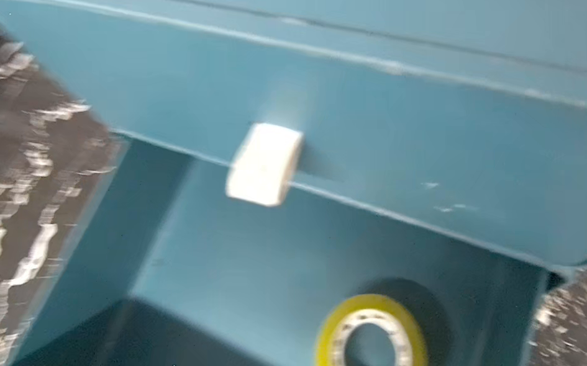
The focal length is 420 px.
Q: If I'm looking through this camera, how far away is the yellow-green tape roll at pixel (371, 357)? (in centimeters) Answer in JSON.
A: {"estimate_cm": 19.4}
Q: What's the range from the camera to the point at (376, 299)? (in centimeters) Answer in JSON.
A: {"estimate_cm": 19.4}
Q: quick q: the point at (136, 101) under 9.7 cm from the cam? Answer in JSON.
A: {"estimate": false}
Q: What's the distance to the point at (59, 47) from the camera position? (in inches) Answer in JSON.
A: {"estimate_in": 5.2}
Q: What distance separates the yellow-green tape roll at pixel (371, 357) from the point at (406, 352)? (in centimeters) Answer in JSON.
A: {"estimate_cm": 1.8}
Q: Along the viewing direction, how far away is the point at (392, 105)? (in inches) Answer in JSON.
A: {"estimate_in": 3.7}
